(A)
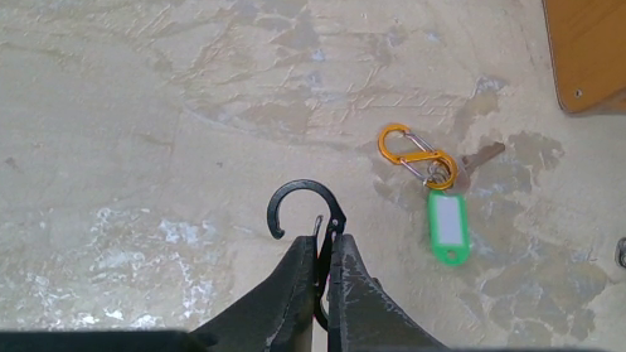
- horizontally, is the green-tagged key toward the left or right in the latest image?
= right
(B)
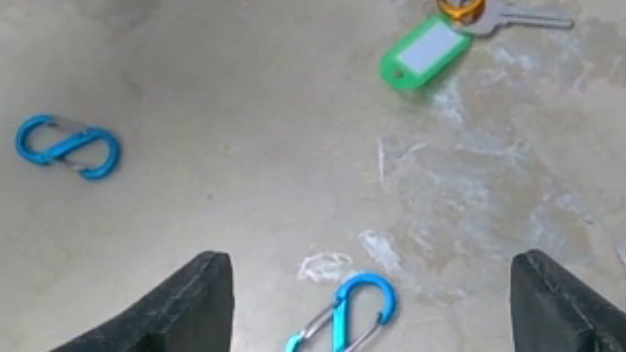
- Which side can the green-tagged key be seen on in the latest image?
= right
